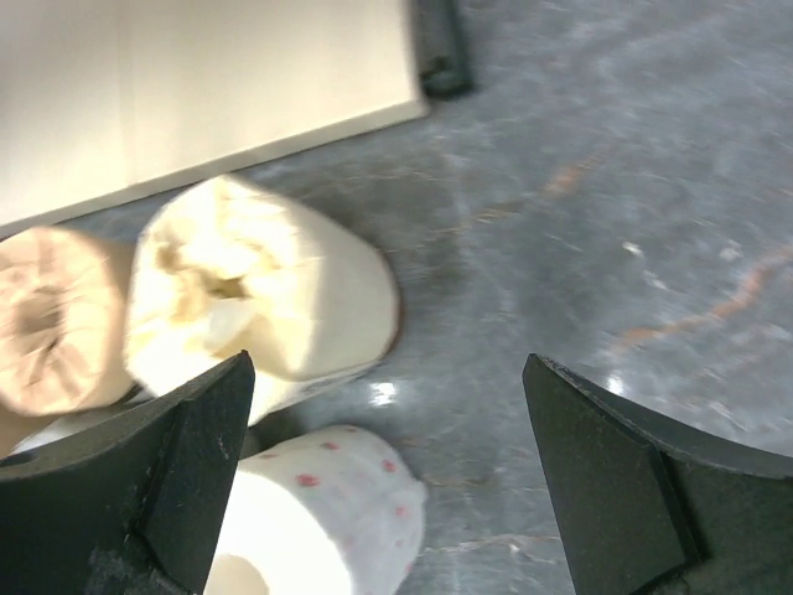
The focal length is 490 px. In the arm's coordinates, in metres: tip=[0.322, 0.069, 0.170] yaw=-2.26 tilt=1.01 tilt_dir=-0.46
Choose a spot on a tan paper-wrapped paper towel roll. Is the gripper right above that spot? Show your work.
Tan paper-wrapped paper towel roll: pixel (240, 267)
Where the gripper would land: (479, 357)
Offset right in the picture ≈ -0.086 m
Offset up in the picture ≈ 0.043 m
Picture right, in the arm's axes = (cos(yaw), sin(yaw)) = (cos(-2.26), sin(-2.26)) = (-0.636, -0.772)
Picture up, in the arm's axes = (-sin(yaw), cos(yaw)) = (0.772, -0.636)
Move = offset right × picture right + offset up × picture up = -0.086 × (-0.636, -0.772) + 0.043 × (0.772, -0.636) = (0.088, 0.039) m
Goal = tip + move = (0.322, 0.069) + (0.088, 0.039) = (0.410, 0.108) m
Length of the move = √(0.088² + 0.039²) = 0.096 m
Lined up (within 0.02 m)? 0.096 ≥ 0.02, so no
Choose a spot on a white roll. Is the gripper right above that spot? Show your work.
White roll: pixel (324, 520)
Where the gripper would land: (479, 357)
Offset right in the picture ≈ -0.051 m
Offset up in the picture ≈ -0.068 m
Picture right, in the arm's axes = (cos(yaw), sin(yaw)) = (cos(-2.26), sin(-2.26)) = (-0.636, -0.772)
Picture up, in the arm's axes = (-sin(yaw), cos(yaw)) = (0.772, -0.636)
Move = offset right × picture right + offset up × picture up = -0.051 × (-0.636, -0.772) + (-0.068) × (0.772, -0.636) = (-0.020, 0.083) m
Goal = tip + move = (0.322, 0.069) + (-0.020, 0.083) = (0.302, 0.152) m
Length of the move = √((-0.020)² + 0.083²) = 0.085 m
Lined up (within 0.02 m)? 0.085 ≥ 0.02, so no
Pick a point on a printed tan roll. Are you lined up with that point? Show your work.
Printed tan roll: pixel (65, 279)
Where the gripper would land: (479, 357)
Offset right in the picture ≈ -0.205 m
Offset up in the picture ≈ 0.045 m
Picture right, in the arm's axes = (cos(yaw), sin(yaw)) = (cos(-2.26), sin(-2.26)) = (-0.636, -0.772)
Picture up, in the arm's axes = (-sin(yaw), cos(yaw)) = (0.772, -0.636)
Move = offset right × picture right + offset up × picture up = -0.205 × (-0.636, -0.772) + 0.045 × (0.772, -0.636) = (0.165, 0.130) m
Goal = tip + move = (0.322, 0.069) + (0.165, 0.130) = (0.487, 0.199) m
Length of the move = √(0.165² + 0.130²) = 0.210 m
Lined up (within 0.02 m)? 0.210 ≥ 0.02, so no
